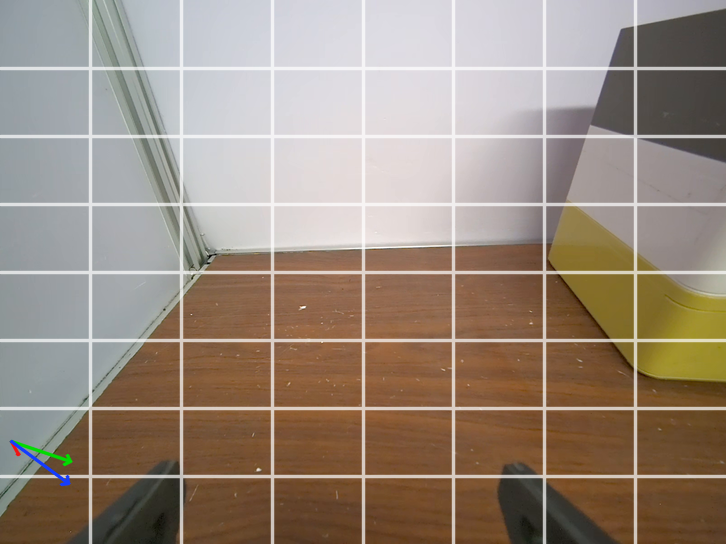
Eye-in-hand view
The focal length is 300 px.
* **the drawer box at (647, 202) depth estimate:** 0.253 metres
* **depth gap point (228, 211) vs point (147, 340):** 0.167 metres
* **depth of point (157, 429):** 0.224 metres
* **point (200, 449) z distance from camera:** 0.210 metres
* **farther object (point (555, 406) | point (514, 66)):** point (514, 66)
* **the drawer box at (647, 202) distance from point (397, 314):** 0.222 metres
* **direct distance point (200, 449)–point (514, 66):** 0.493 metres
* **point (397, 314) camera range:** 0.337 metres
